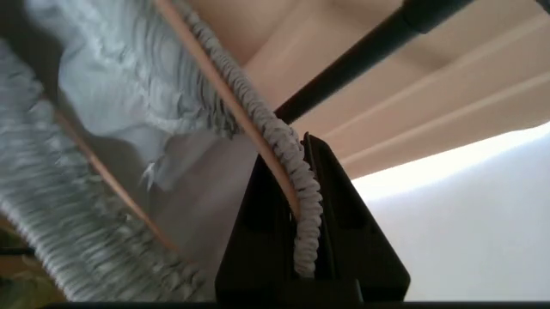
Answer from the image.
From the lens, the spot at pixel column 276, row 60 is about 0.567 metres away.
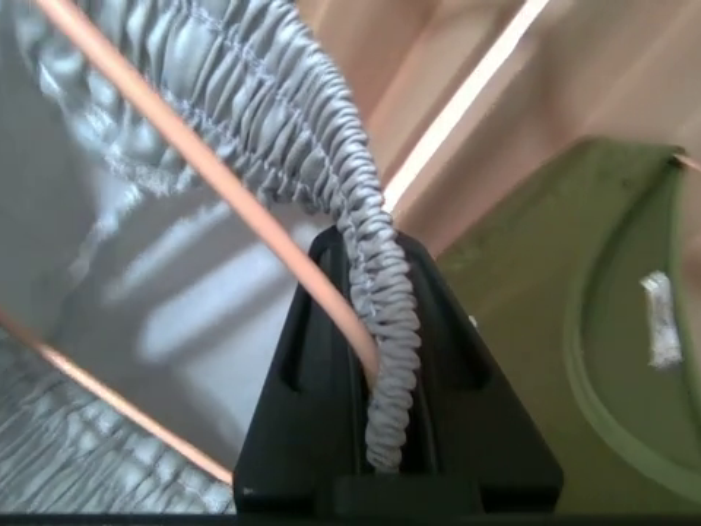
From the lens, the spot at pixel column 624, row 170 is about 0.373 metres away.
